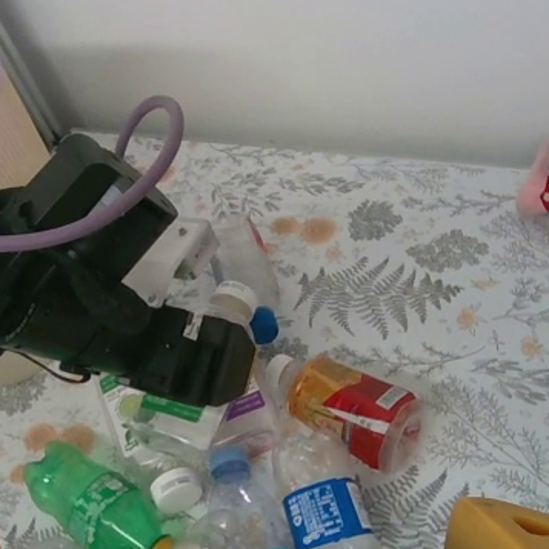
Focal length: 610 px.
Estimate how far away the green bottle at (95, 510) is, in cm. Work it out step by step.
Real size ≈ 5.9 cm
Endpoints: (72, 536), (125, 478)
Apparent size = √((125 - 72)² + (536 - 478)²) = 79 px
Distance = focal length · real size / apparent size = 610 · 5.9 / 79 = 45.6 cm
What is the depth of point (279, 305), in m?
0.608
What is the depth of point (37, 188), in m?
0.326
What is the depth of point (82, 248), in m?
0.319
